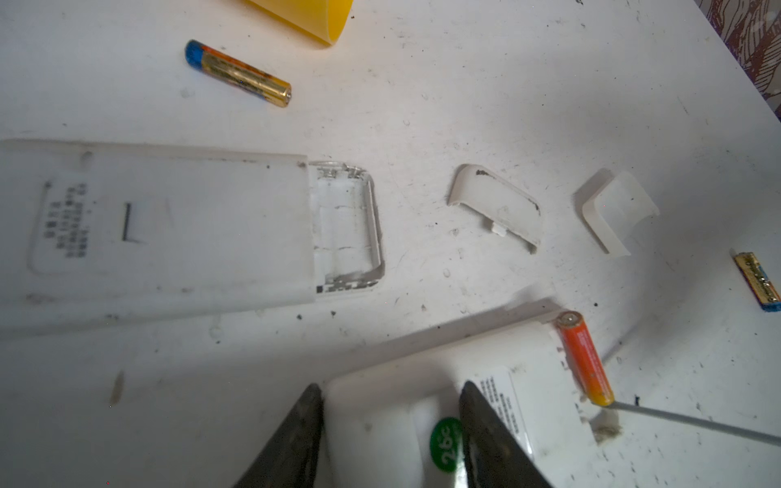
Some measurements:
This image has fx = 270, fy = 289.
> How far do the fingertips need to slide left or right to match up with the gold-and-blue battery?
left by 6.3 centimeters
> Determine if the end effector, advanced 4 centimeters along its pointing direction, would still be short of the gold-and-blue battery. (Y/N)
Y
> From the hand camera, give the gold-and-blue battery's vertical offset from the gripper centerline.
up by 9.4 centimeters
